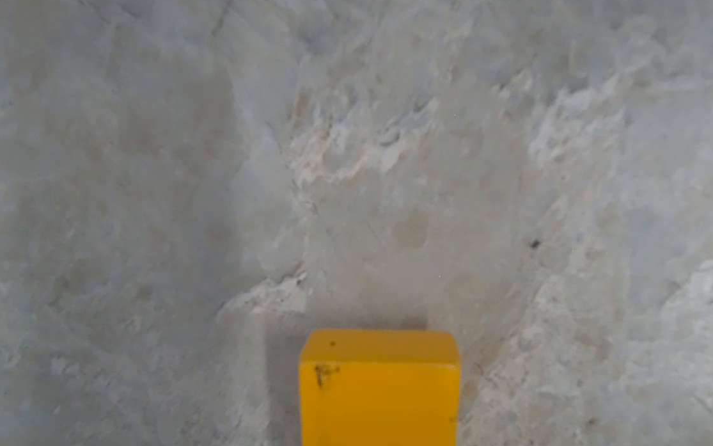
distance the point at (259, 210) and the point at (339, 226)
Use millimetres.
19 millimetres.
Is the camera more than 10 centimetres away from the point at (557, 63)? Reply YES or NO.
NO.
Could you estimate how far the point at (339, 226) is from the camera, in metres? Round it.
0.10 metres.
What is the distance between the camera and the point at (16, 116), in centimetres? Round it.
11 centimetres.
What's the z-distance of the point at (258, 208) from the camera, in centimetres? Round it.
10 centimetres.
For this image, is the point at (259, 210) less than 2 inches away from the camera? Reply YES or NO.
NO.
